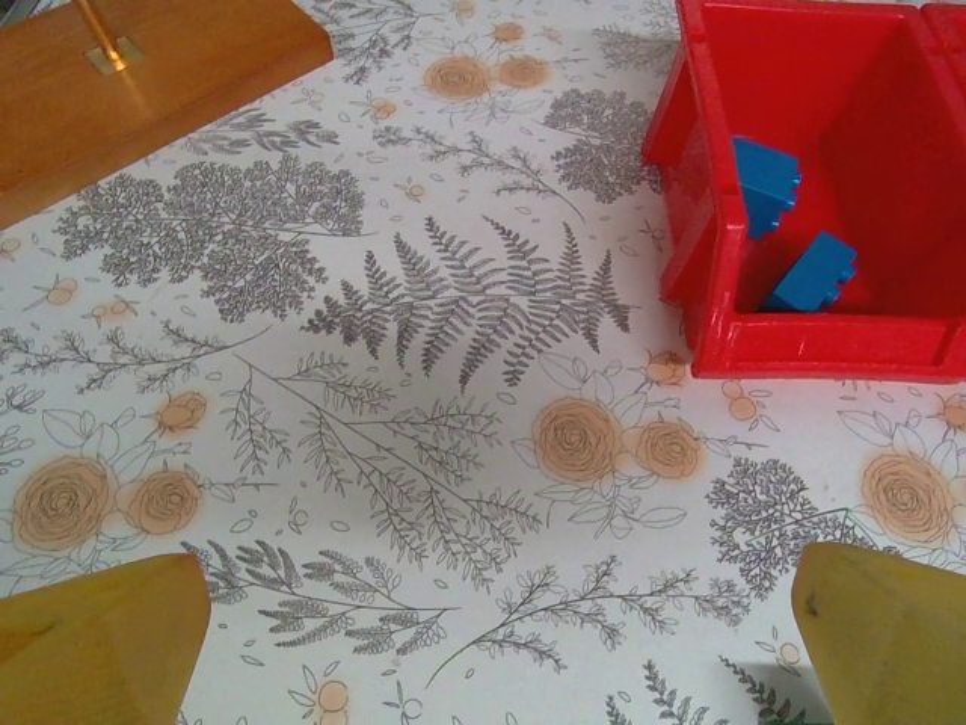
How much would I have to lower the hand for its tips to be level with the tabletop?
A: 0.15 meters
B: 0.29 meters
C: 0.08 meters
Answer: A
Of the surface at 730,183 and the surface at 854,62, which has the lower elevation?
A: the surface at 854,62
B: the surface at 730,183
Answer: A
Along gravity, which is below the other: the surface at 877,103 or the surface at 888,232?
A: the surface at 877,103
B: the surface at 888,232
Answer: B
